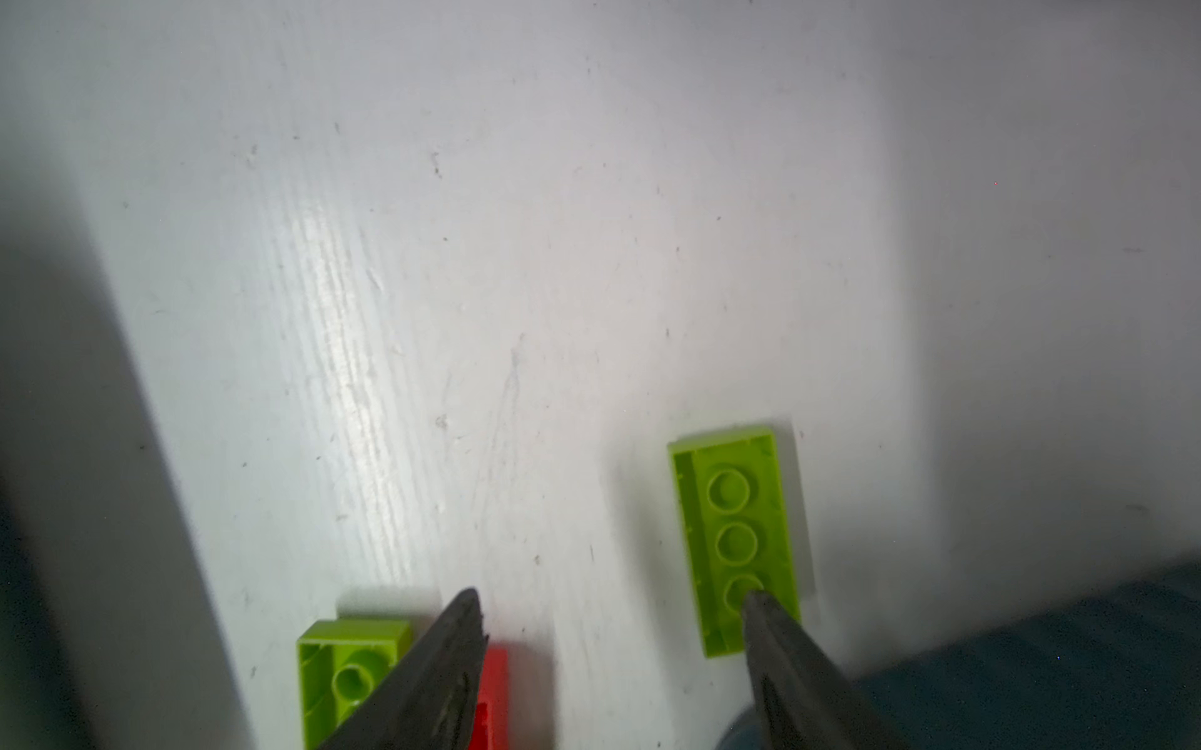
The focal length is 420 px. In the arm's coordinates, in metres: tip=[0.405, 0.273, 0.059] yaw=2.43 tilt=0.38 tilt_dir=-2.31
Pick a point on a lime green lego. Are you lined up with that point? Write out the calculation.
Lime green lego: at (740, 539)
Going straight down, the gripper lands at: (601, 518)
Offset right in the image ~ 0.043 m
Offset up in the image ~ -0.002 m
Image right, in the arm's axes = (cos(yaw), sin(yaw)) = (cos(2.43), sin(2.43)) = (-0.757, 0.653)
Image up, in the arm's axes = (-sin(yaw), cos(yaw)) = (-0.653, -0.757)
Move = offset right * image right + offset up * image up = 0.043 * (-0.757, 0.653) + (-0.002) * (-0.653, -0.757) = (-0.031, 0.030) m
Target = tip + move = (0.405, 0.273) + (-0.031, 0.030) = (0.374, 0.303) m
Length of the move = sqrt((-0.031)**2 + 0.030**2) = 0.043 m
Lined up (within 0.02 m)? 0.043 >= 0.02, so no
